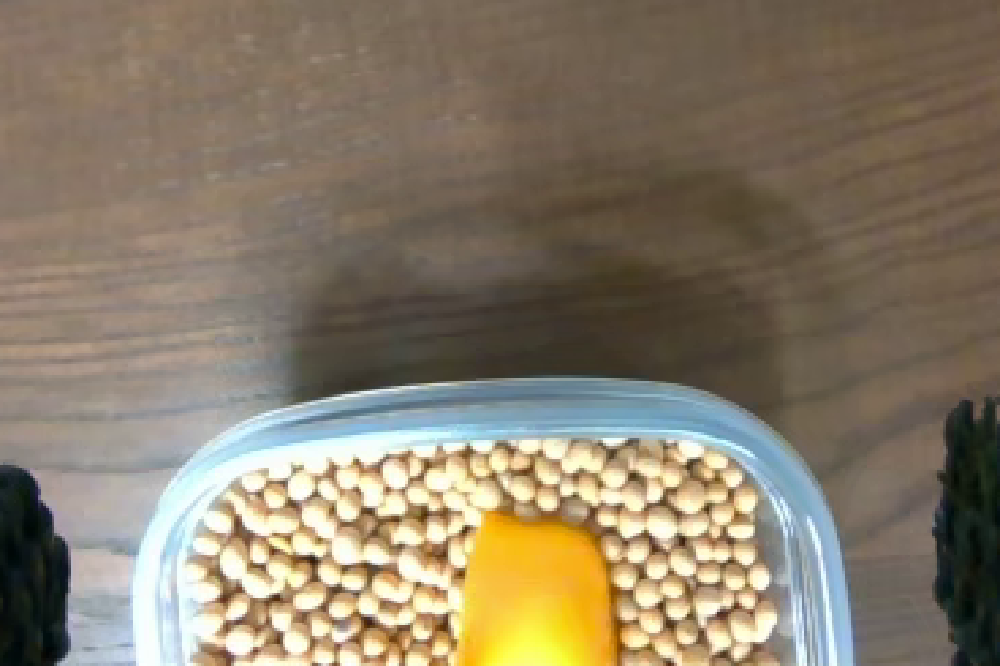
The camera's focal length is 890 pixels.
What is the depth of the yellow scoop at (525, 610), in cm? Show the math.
True size ≈ 3.3 cm
Opposite edges: (463, 610), (610, 610)
Apparent size = 610 − 463 = 147 px
Depth = focal length × true size ÷ apparent size = 890 × 3.3 ÷ 147 = 20.0 cm
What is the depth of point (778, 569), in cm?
20.4
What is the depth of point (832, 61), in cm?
25.9
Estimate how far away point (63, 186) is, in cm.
27.4
